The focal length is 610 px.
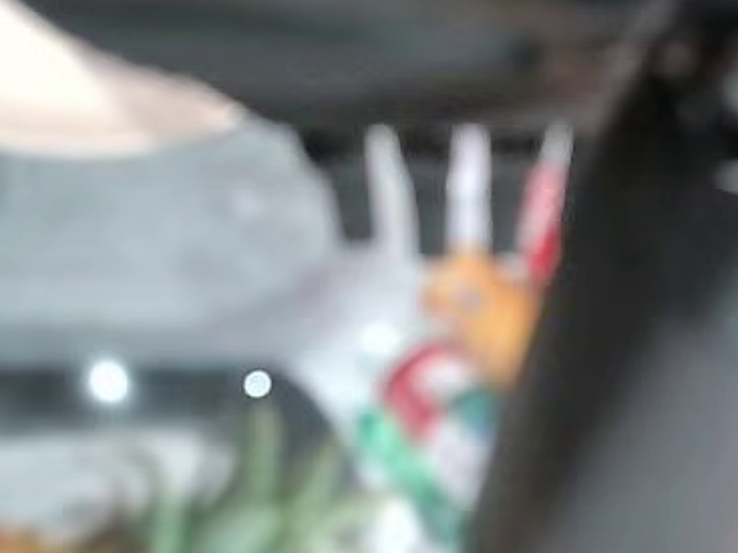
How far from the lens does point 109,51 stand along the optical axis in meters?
0.072

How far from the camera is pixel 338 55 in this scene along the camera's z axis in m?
0.063

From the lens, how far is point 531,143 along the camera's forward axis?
0.117 meters

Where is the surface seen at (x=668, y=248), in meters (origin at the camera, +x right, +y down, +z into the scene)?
(0.024, -0.002, 0.045)

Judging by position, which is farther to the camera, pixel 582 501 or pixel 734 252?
pixel 582 501

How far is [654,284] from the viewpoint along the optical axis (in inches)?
1.81

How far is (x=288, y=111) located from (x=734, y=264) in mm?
57

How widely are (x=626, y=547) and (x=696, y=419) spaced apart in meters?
0.024

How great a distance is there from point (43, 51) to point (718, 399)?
0.731 feet

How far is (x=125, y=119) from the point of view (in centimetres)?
23.6

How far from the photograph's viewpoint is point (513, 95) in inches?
2.78

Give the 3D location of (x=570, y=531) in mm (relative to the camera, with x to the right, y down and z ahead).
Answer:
(23, 29, 65)

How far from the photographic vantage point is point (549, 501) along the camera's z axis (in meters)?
0.064

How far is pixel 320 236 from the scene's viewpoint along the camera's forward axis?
0.651 meters

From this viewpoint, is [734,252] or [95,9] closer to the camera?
[734,252]

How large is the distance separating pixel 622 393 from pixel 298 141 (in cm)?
9.1

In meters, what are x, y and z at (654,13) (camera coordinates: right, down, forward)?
(0.023, -0.021, 0.047)

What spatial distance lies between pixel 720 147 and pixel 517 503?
4.5cm

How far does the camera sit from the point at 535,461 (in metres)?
0.063
